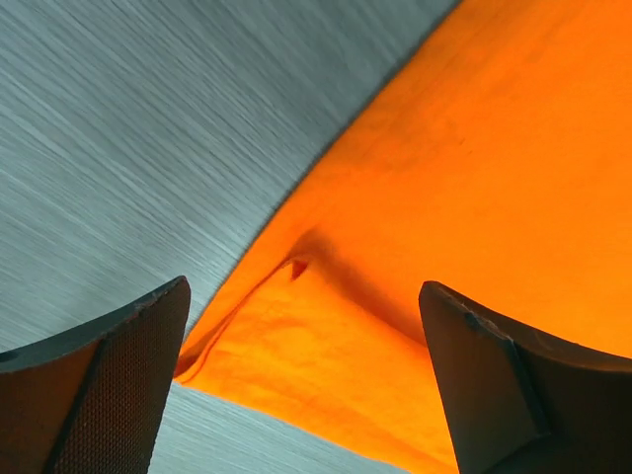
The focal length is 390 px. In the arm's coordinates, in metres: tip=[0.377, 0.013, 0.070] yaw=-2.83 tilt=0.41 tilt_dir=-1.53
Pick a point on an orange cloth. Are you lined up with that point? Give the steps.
Orange cloth: pixel (479, 180)
Going straight down, the gripper lands at: (296, 225)
Error right in the image ≈ 0.093 m
Error up in the image ≈ 0.022 m
Image right, in the arm's axes = (cos(yaw), sin(yaw)) = (cos(-2.83), sin(-2.83)) = (-0.952, -0.307)
Image up, in the arm's axes = (-sin(yaw), cos(yaw)) = (0.307, -0.952)
Move = error right · image right + error up · image up = 0.093 · (-0.952, -0.307) + 0.022 · (0.307, -0.952) = (-0.082, -0.049) m
Target = tip + move = (0.377, 0.013) + (-0.082, -0.049) = (0.295, -0.036) m
Distance to move = √((-0.082)² + (-0.049)²) = 0.096 m
Lined up (within 0.02 m)? 0.096 ≥ 0.02, so no
